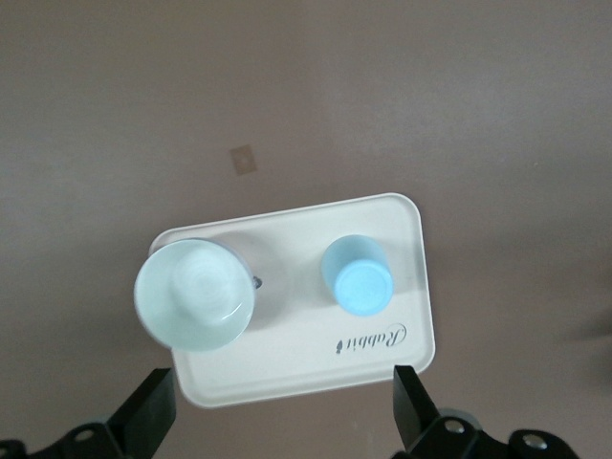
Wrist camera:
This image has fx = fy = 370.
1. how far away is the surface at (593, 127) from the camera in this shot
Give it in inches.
16.1 in
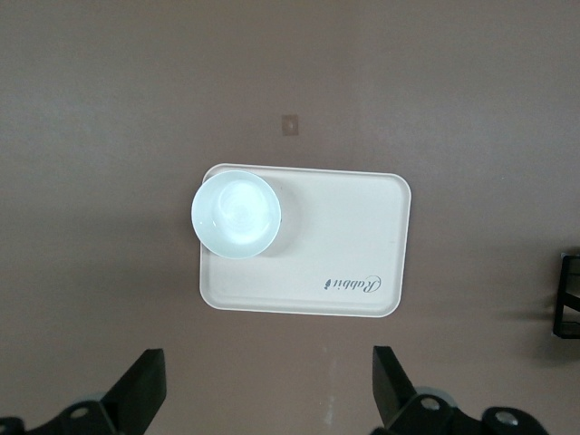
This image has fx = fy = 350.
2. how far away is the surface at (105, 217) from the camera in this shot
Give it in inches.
20.5 in
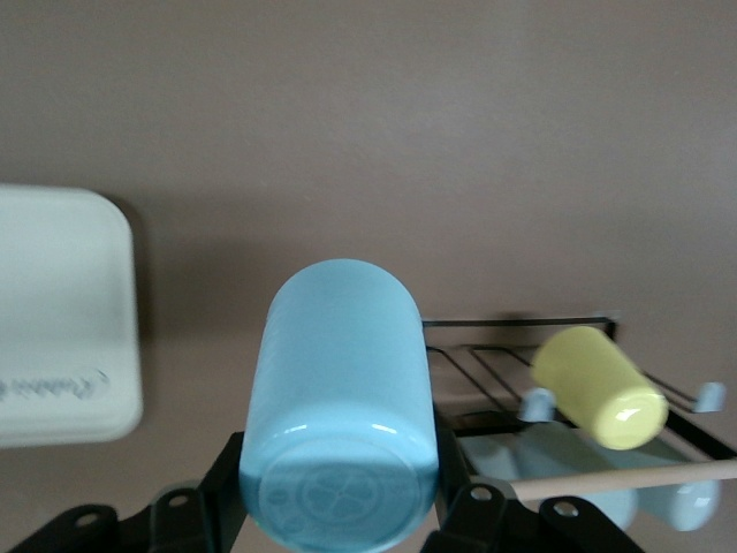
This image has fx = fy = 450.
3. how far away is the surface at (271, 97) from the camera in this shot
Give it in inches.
14.4 in
